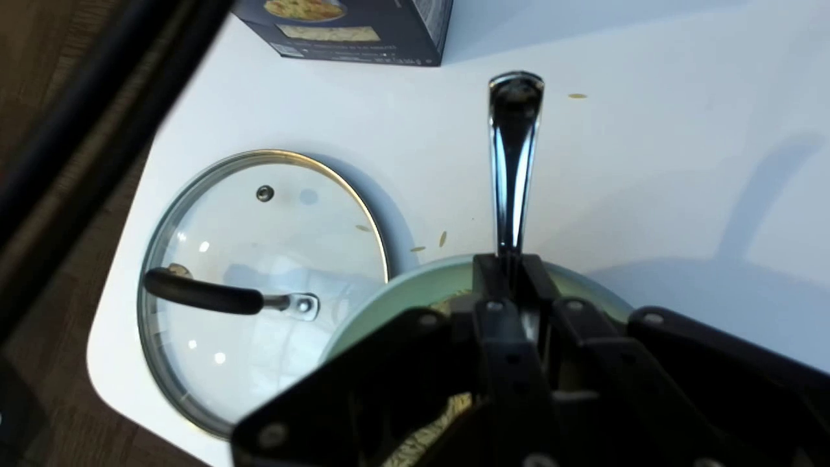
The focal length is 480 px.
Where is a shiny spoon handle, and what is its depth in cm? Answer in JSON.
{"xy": [516, 152], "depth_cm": 15.5}
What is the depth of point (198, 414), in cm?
28.2
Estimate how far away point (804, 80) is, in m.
0.223
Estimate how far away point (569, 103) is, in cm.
25.1
